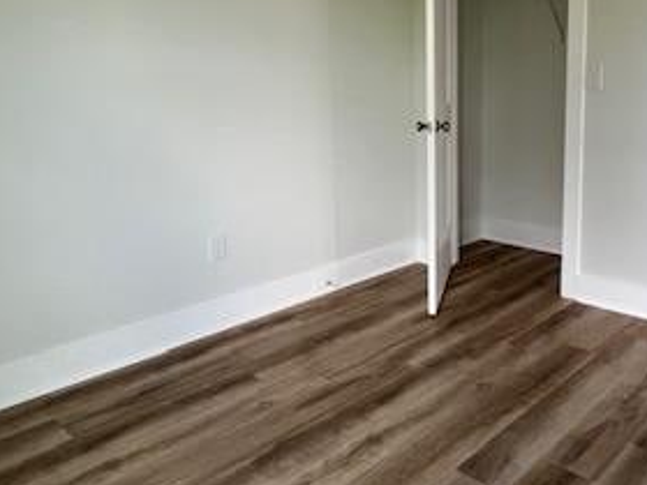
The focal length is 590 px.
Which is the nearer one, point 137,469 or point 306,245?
point 137,469

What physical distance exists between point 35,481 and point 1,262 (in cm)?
78

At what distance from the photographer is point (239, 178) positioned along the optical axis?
2.97 m

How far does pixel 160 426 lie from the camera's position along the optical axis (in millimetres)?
2335

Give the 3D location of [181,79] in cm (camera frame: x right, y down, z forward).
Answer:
(-58, -72, 269)

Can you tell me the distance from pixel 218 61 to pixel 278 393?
146cm

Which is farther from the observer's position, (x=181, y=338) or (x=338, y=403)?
(x=181, y=338)

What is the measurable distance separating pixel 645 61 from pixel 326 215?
183cm

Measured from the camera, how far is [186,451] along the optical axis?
2168mm

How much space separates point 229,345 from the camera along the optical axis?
2.89 meters

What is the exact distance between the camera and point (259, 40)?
2.86m

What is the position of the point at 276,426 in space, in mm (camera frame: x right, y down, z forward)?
(-127, 613, 2233)

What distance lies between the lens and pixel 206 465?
81.9 inches

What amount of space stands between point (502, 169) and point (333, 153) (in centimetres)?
142

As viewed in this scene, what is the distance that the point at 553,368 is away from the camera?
2.36m

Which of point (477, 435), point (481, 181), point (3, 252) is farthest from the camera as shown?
point (481, 181)

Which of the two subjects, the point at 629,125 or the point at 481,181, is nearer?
the point at 629,125

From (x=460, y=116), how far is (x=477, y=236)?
90 centimetres

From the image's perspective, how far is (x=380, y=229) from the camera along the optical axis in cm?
361

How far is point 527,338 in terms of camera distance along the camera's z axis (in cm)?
264

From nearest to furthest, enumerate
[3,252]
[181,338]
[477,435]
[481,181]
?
[477,435] < [3,252] < [181,338] < [481,181]

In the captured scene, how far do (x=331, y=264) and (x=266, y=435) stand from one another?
135 cm

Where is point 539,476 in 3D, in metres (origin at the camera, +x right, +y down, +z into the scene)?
(0.66, 0.70, 1.79)
